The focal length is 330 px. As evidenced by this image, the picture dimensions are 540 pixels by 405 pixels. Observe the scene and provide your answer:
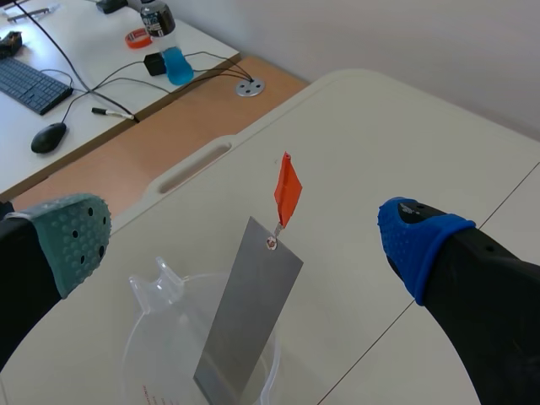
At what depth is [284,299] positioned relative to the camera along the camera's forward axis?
17.3 centimetres

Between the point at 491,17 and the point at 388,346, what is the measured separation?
0.439 m

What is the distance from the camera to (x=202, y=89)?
865mm

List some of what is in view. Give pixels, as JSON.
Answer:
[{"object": "orange handle", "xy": [287, 192]}]

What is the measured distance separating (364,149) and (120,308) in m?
0.297

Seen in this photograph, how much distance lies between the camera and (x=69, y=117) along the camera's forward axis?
2.807ft

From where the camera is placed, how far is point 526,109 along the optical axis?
46.3cm

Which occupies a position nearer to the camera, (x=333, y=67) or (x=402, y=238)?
(x=402, y=238)

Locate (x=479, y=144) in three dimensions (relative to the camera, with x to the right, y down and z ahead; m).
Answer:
(0.220, -0.060, 0.351)

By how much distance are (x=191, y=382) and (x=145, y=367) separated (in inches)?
2.60

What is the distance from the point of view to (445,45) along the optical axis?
494 millimetres

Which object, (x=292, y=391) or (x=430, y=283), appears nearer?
(x=430, y=283)

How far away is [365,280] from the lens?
0.284 m

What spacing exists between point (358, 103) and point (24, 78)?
1.070 meters

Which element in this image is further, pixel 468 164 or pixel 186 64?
pixel 186 64

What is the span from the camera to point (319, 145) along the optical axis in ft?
1.259

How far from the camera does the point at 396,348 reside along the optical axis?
0.249 meters

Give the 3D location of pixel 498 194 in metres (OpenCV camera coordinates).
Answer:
(0.214, -0.006, 0.313)
